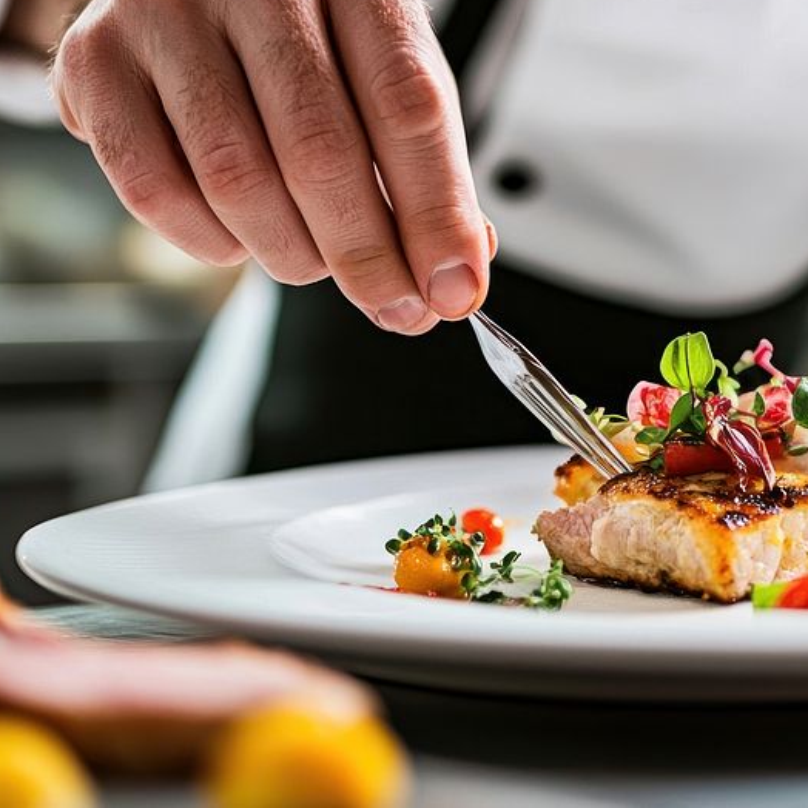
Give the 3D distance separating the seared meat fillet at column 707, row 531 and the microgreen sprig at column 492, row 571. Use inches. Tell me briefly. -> Estimated: 2.3 inches.
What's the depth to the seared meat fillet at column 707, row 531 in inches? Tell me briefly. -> The seared meat fillet at column 707, row 531 sits about 20.6 inches away.
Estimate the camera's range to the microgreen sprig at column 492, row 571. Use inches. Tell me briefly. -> About 21.7 inches.
